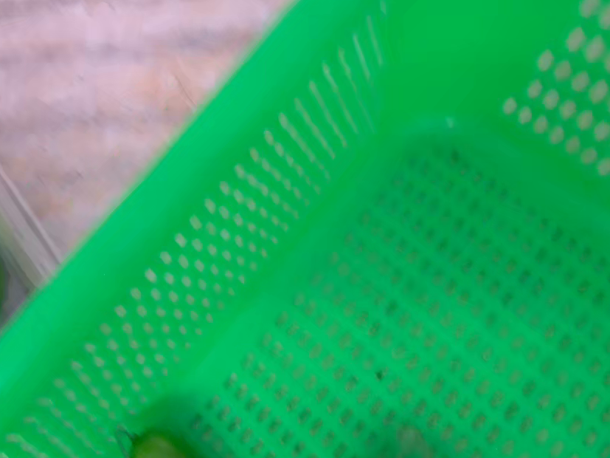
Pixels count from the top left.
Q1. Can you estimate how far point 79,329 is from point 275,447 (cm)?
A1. 10.6

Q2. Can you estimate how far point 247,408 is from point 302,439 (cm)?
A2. 2.6

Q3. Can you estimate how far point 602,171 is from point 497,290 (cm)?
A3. 5.8

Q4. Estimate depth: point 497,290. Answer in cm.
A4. 23.2

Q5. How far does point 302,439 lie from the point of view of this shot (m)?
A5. 0.209

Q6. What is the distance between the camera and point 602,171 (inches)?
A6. 9.1

